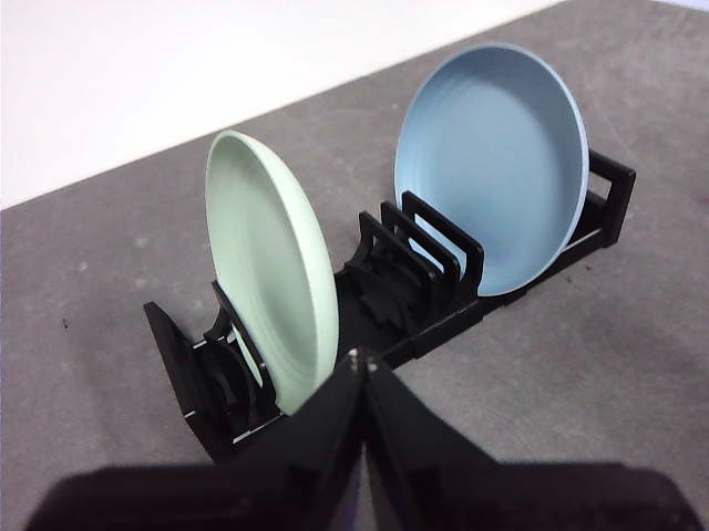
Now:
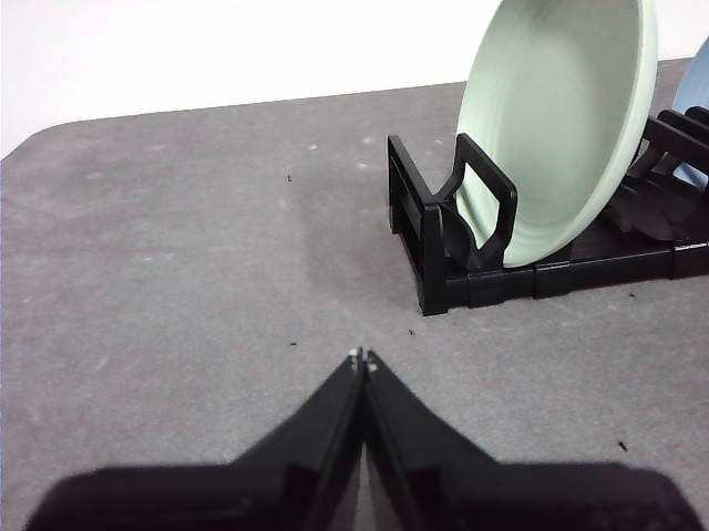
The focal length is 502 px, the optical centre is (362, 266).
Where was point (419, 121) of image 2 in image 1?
[190, 199]
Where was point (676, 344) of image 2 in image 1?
hidden
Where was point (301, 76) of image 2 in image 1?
[50, 165]
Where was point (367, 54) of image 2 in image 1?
[115, 125]
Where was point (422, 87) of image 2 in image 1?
[187, 145]
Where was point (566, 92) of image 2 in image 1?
[286, 250]
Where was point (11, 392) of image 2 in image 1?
out of view
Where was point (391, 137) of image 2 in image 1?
[147, 303]
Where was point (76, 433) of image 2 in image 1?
out of view
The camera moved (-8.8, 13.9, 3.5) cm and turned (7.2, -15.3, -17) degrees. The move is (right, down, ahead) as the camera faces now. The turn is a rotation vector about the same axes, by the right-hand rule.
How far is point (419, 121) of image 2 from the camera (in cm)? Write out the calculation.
In image 1: (190, 199)
Lens distortion: small
Without the rotation = (190, 199) rotated by (-7.2, 15.3, 17) degrees = (346, 238)
Shift in y = 238 - 121 = 117 px
Pixels from centre = 238 - 266 = -28 px
Depth = (focal length * move down - pixels from centre * move ahead) / shift = (502 * 13.9 - (-28) * 3.5) / 117 = (6977.8 - (-98)) / 117 = 7075.8 / 117 = 60.5 cm
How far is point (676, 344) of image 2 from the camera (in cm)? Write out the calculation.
In image 1: hidden, so can't triangulate
Depth by eye: about 28.3 cm
